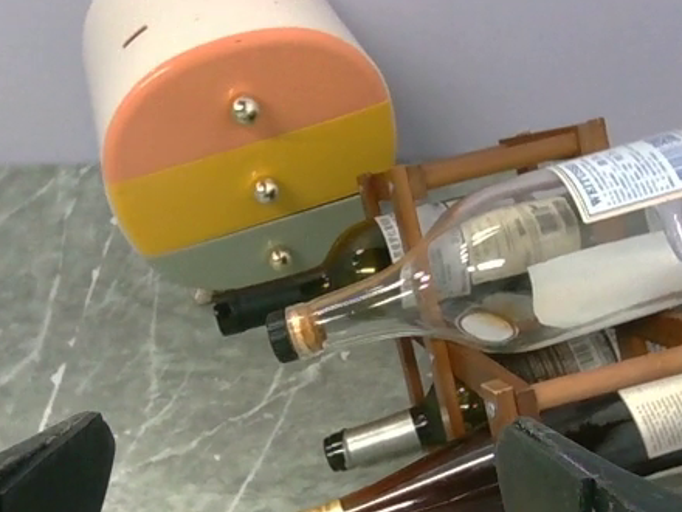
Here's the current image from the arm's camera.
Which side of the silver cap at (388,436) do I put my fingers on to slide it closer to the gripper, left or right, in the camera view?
right

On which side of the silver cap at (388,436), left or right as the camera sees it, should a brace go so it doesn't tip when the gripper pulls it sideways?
left

